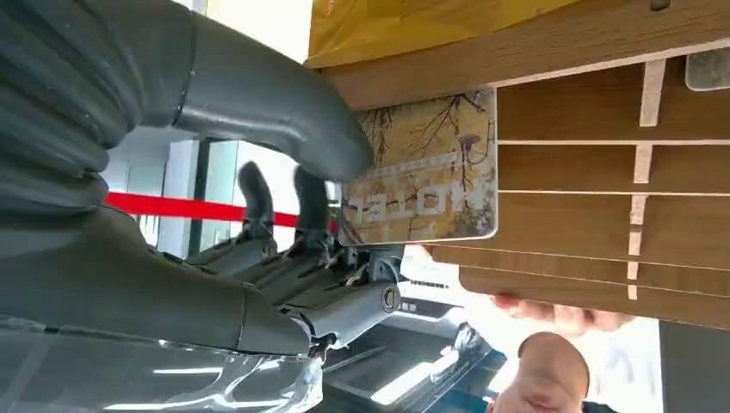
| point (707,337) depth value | 26.7 centimeters. |
